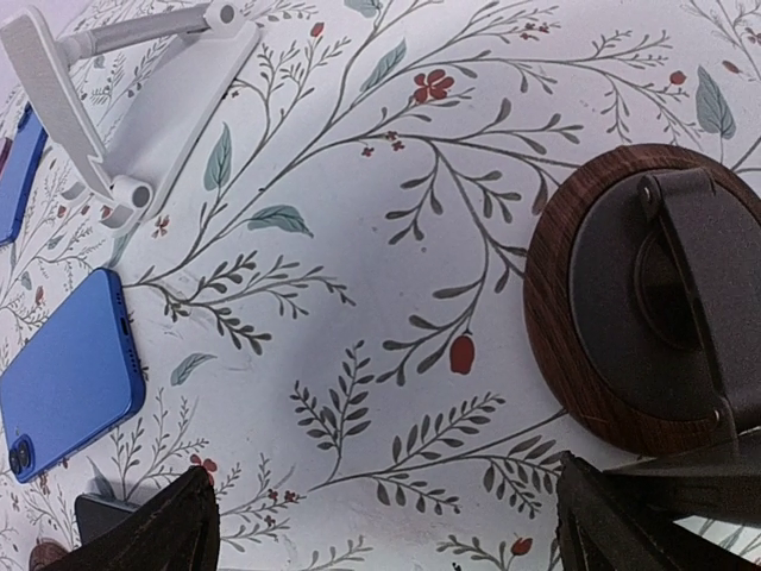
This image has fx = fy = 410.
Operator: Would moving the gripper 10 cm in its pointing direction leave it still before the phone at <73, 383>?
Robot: Nope
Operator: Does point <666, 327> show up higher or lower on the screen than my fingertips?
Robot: Point <666, 327> is higher in the image.
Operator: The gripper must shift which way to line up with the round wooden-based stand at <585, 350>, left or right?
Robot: Pretty sure it's right.
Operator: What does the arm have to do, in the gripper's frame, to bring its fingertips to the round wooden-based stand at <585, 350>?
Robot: Move the gripper 5.2 cm to the right, 3.1 cm up and 1.6 cm forward.
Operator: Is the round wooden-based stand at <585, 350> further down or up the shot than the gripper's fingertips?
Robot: In the shot, the round wooden-based stand at <585, 350> appears further up.
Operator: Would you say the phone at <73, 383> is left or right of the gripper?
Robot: Left!
